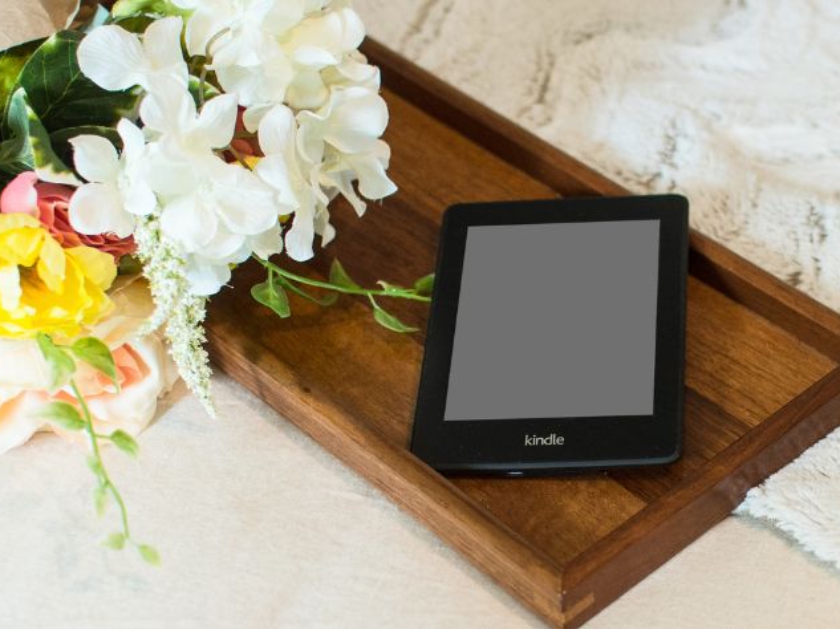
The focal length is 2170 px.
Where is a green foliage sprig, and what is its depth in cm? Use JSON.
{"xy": [88, 427], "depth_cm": 88.5}
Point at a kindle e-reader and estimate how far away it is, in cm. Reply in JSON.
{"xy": [555, 336], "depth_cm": 99.1}
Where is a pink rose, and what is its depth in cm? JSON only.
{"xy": [19, 382], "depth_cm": 95.9}
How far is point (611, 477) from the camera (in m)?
0.956
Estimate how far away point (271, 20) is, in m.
0.936
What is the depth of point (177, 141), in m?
0.912
